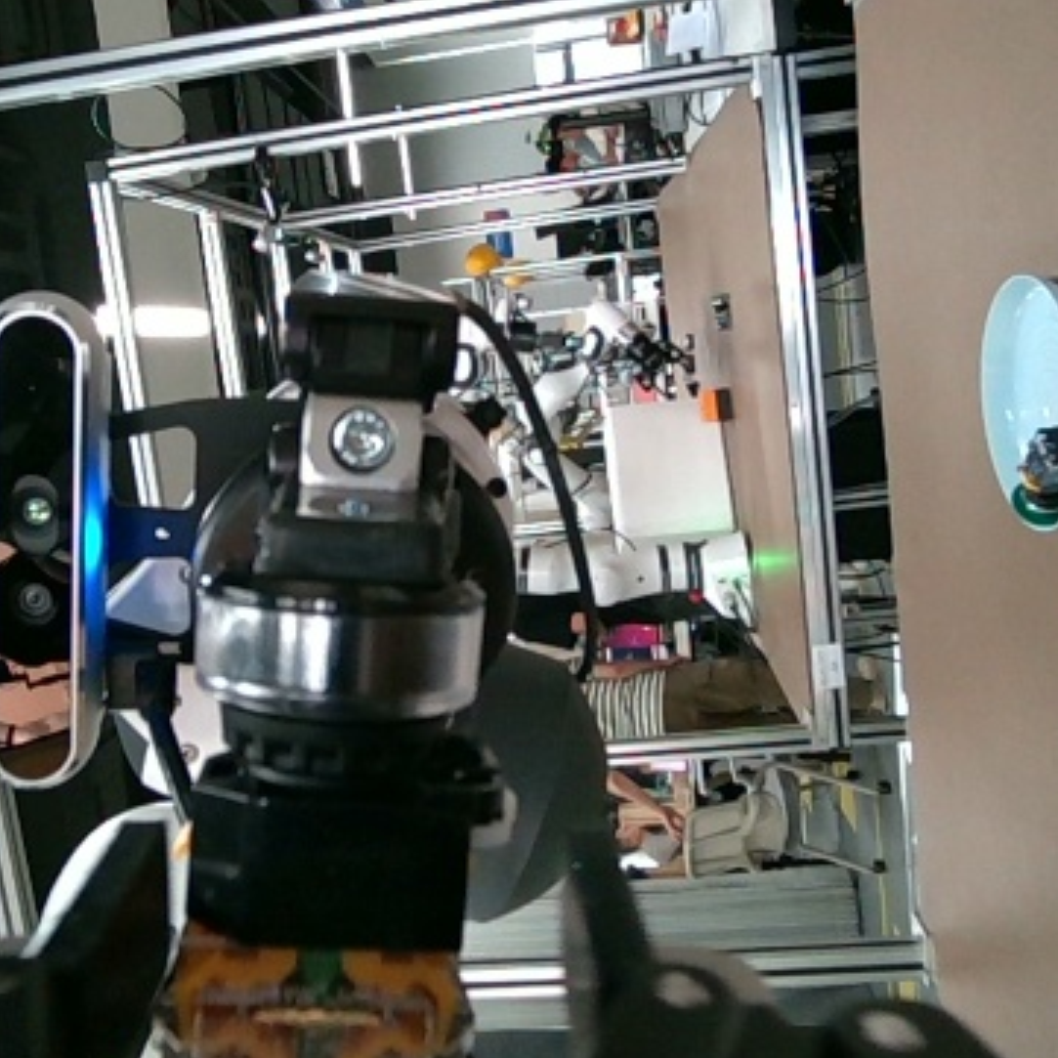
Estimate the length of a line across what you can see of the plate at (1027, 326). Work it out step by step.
Physical size ≈ 17.8 cm
Edges: (1024, 276), (1024, 523)
Size in pixels = 523 - 276 = 247 px
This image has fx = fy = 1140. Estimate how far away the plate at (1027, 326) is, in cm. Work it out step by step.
Depth = focal length × physical size / size in pixels = 1140 × 17.8 / 247 = 82.2 cm
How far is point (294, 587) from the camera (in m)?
0.173
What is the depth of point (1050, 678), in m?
0.878
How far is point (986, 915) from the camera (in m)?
1.112
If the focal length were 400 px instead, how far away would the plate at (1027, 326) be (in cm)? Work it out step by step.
Depth = focal length × physical size / size in pixels = 400 × 17.8 / 247 = 28.8 cm
